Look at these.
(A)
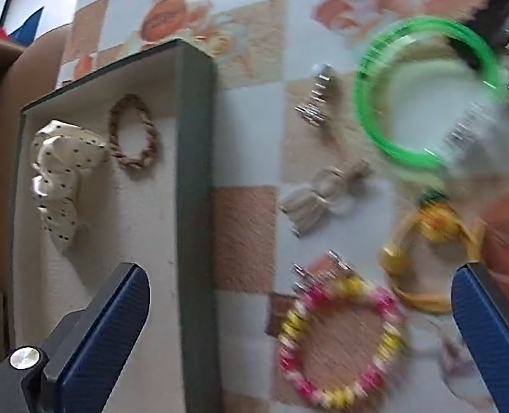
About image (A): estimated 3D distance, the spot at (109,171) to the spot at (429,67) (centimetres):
23.7
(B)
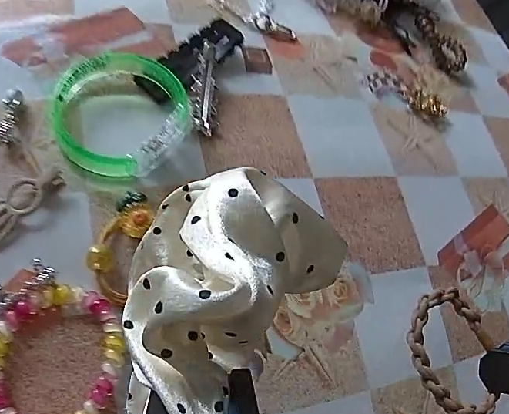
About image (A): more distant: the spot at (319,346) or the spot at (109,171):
spot at (109,171)
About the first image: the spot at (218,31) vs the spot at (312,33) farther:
spot at (218,31)
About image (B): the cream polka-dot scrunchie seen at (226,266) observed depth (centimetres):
10.1
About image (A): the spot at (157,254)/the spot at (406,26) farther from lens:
spot at (157,254)
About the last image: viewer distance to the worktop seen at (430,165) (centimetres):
33.1
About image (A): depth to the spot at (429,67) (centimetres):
20.5
